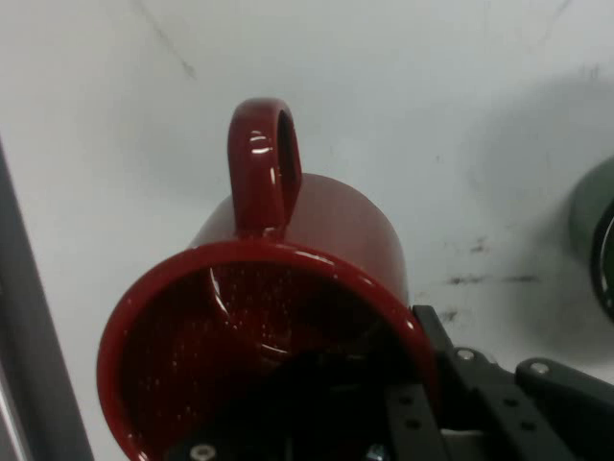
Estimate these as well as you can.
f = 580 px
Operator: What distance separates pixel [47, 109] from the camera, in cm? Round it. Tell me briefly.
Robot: 35 centimetres.
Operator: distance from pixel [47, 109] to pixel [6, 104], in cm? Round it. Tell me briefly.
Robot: Looks like 3 centimetres.
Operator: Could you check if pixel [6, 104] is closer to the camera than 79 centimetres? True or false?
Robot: True.
